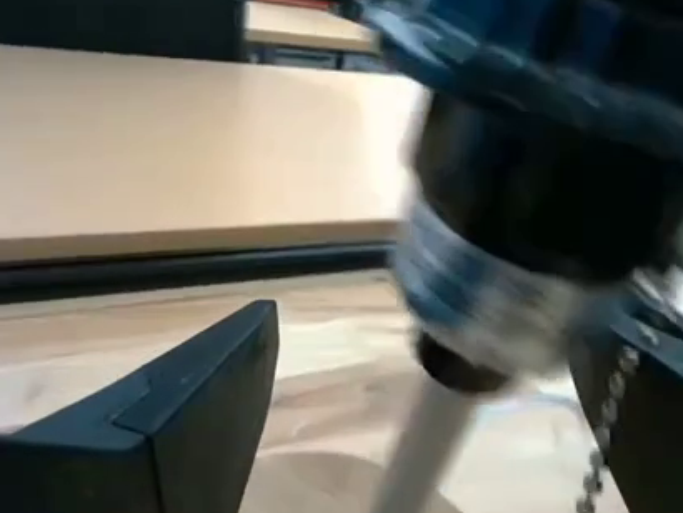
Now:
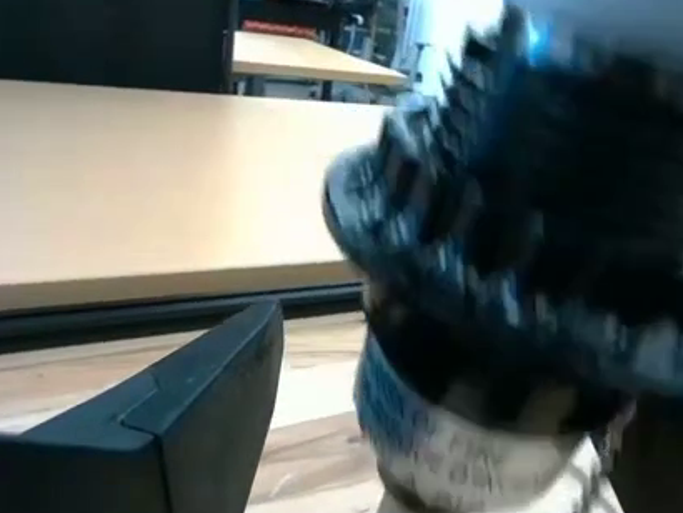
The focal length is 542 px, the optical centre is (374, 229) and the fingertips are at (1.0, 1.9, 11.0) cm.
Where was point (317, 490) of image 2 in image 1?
[335, 434]
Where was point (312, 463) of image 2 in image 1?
[329, 411]
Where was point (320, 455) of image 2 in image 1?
[337, 403]
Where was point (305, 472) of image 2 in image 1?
[322, 418]
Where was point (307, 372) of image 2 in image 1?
[322, 326]
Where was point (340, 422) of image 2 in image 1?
[356, 373]
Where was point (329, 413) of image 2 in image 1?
[345, 365]
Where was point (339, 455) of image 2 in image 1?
[355, 404]
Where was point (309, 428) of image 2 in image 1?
[324, 378]
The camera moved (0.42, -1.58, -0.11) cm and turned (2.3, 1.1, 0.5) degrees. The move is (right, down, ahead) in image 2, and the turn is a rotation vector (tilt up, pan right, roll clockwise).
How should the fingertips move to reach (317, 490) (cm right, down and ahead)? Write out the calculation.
Same point in image 1: (335, 434)
Lens distortion: small
Without the rotation = (335, 434) rotated by (-2.3, -1.1, -0.5) degrees = (326, 460)
Shift in y = 460 - 490 = -30 px
Pixels from centre = 460 - 229 = 231 px
Depth = (focal length × move down - pixels from centre × move ahead) / shift = (542 × (-1.58) - 231 × (-0.11)) / (-30) = (-856.36 - (-25.41)) / (-30) = -830.95 / (-30) = 27.7 cm
Right of the camera = (x - centre x) × depth / focal length = (317 - 374) × 27.7 / 542 = -2.9 cm
Down from the camera = (y - centre y) × depth / focal length = (490 - 229) × 27.7 / 542 = 13.3 cm
Offset = (right, down, depth) - fingertips = (-2.9, 13.3, 27.7) - (1.0, 1.9, 11.0) = (-3.9, 11.4, 16.7) cm
Between the fingers? no
